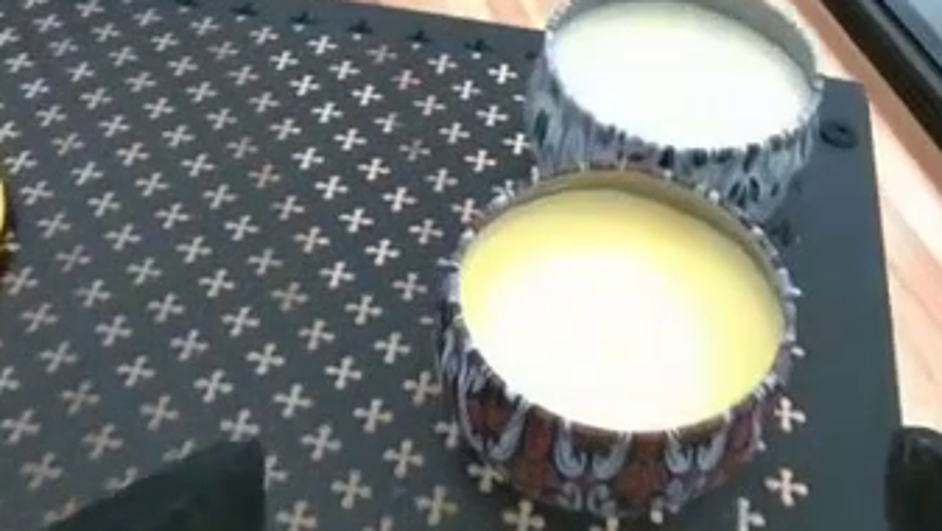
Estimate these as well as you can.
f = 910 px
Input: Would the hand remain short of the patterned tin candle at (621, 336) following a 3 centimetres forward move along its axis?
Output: yes
